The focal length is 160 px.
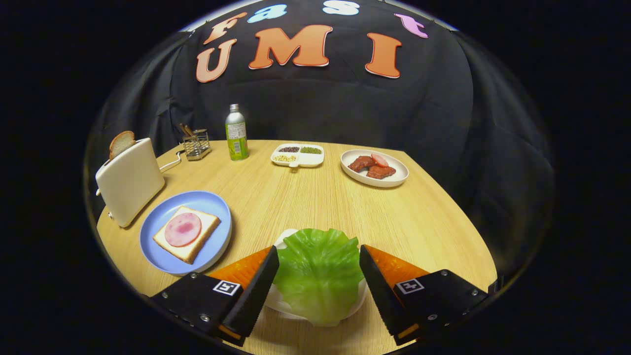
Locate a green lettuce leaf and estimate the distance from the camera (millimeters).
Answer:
[319,276], 150 millimeters

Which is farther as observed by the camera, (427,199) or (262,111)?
(262,111)

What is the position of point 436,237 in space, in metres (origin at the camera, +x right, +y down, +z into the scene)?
(0.229, 0.121, 0.243)

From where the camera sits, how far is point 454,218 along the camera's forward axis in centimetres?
28.6

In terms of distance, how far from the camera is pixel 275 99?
0.61 m

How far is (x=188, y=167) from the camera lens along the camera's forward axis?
0.42 meters

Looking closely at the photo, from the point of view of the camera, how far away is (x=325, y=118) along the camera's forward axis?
2.157 ft

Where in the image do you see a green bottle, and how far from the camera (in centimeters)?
(236, 133), 42.0 centimeters

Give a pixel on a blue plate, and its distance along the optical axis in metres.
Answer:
(209, 202), 0.265 metres

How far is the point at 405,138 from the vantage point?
0.68 m

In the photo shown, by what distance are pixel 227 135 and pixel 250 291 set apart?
49.4cm

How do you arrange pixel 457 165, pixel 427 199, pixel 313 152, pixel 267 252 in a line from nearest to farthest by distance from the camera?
pixel 267 252 < pixel 427 199 < pixel 313 152 < pixel 457 165

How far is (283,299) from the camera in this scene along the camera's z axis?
131mm

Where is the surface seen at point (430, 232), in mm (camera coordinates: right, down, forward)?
(221, 112, 255)

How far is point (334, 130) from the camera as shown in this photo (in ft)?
2.26

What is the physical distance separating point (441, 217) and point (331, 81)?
68.1 cm

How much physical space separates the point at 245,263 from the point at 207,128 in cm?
96.8

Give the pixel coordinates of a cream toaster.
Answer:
(129, 180)

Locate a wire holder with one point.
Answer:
[196,144]

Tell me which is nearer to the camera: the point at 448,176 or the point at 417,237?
the point at 417,237

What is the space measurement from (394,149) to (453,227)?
0.56 m

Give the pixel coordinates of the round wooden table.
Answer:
(305,197)

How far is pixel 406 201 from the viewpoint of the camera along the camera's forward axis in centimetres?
34.6
